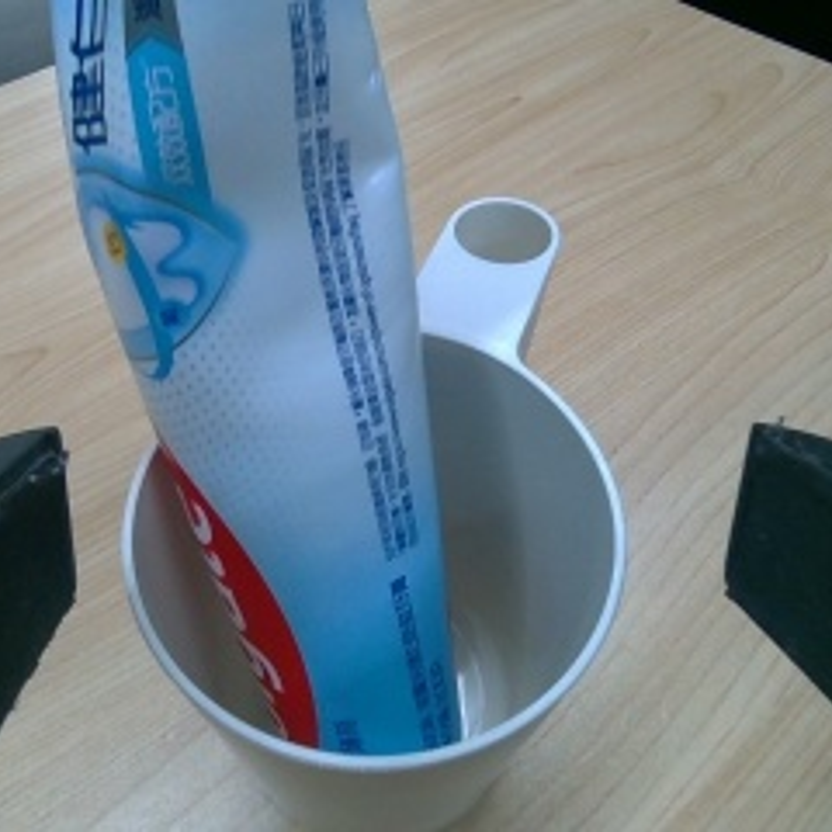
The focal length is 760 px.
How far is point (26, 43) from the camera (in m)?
1.724
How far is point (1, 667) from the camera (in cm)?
7.6
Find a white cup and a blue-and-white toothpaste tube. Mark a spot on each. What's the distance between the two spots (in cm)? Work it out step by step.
White cup: at (552, 521), depth: about 13.5 cm
Blue-and-white toothpaste tube: at (279, 296), depth: about 10.3 cm
Offset across the image: about 5.9 cm
Depth offset = 13.5 - 10.3 = 3.2 cm
Straight-line distance = sqrt(offset across the image^2 + depth offset^2) = sqrt(5.9^2 + 3.2^2) = 6.7 cm
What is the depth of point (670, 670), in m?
0.194
